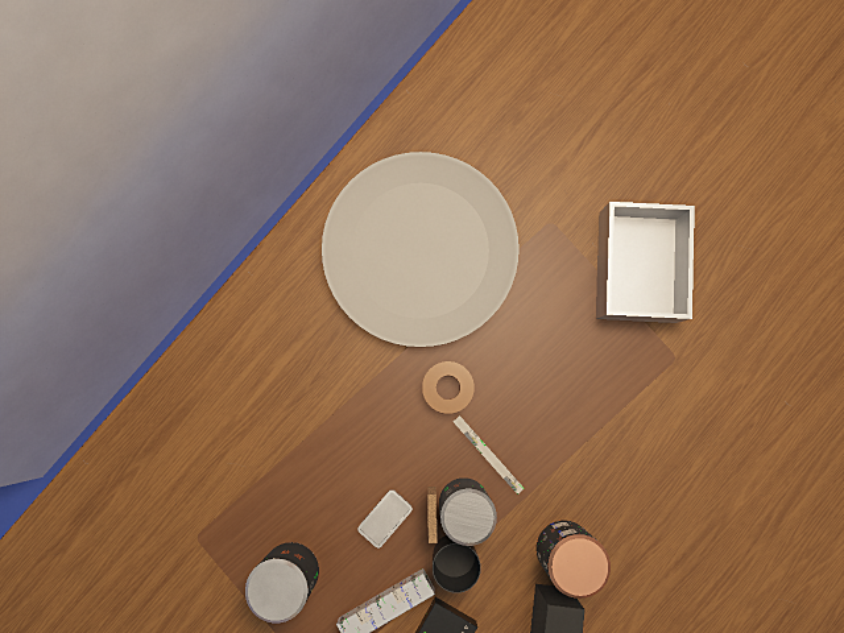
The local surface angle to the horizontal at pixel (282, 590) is 0 degrees.
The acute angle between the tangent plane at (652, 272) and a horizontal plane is 0 degrees.
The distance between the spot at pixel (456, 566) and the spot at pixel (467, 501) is 0.156 m.
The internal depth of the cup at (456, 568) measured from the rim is 0.071 m.
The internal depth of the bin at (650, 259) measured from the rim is 0.058 m.
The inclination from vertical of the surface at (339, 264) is 69 degrees.
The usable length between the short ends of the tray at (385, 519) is 0.064 m.
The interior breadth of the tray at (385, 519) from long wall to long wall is 0.033 m.
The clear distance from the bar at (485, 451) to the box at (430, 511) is 0.074 m.
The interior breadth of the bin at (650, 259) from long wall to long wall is 0.097 m.
